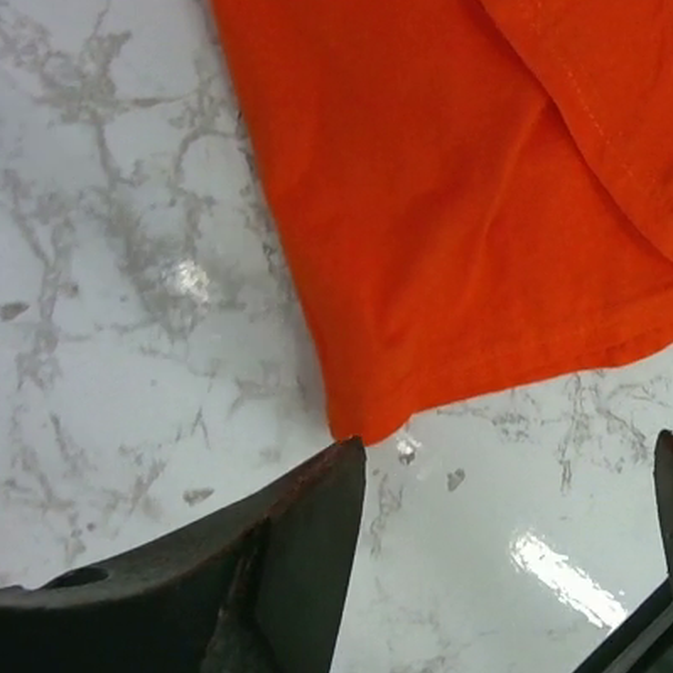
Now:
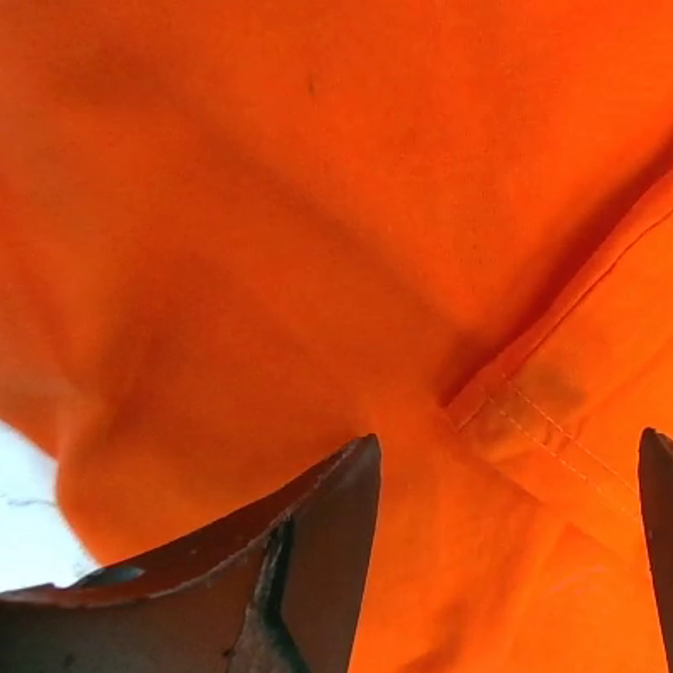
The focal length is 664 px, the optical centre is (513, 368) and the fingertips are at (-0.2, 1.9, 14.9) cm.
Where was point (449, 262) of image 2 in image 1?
out of view
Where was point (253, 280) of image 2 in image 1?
out of view
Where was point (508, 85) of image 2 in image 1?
out of view
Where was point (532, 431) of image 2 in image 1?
[524, 5]
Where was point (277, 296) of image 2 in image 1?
out of view
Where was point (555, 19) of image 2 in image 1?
out of view
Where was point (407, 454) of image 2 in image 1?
[435, 7]
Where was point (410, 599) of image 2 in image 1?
[430, 137]
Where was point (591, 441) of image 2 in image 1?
[566, 32]
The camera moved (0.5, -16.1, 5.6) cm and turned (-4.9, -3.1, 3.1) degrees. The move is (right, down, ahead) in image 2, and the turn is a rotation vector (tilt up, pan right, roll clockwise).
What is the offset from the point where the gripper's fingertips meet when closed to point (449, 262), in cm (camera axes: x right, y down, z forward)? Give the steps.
Same point in image 1: out of view, so can't triangulate
Depth by eye ≈ 14.6 cm
Right of the camera = (x − centre x) × depth / focal length = (449 − 513) × 14.6 / 664 = -1.4 cm
Down from the camera = (y − centre y) × depth / focal length = (262 − 368) × 14.6 / 664 = -2.3 cm
From the fingertips = (right, down, depth) − fingertips = (-1.4, -2.3, 14.6) − (-0.2, 1.9, 14.9) = (-1.2, -4.2, -0.3) cm
If I closed now, would that point be between the fingertips? no
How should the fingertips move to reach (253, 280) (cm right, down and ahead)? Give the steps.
Same point in image 1: out of view, so can't triangulate
Depth by eye ≈ 13.5 cm
Right of the camera = (x − centre x) × depth / focal length = (253 − 513) × 13.5 / 664 = -5.3 cm
Down from the camera = (y − centre y) × depth / focal length = (280 − 368) × 13.5 / 664 = -1.8 cm
From the fingertips = (right, down, depth) − fingertips = (-5.3, -1.8, 13.5) − (-0.2, 1.9, 14.9) = (-5.1, -3.7, -1.4) cm
If I closed now, would that point be between the fingertips? no
